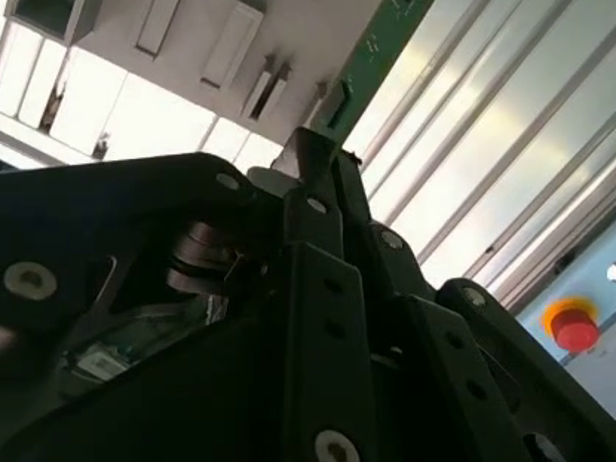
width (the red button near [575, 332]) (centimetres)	2.7
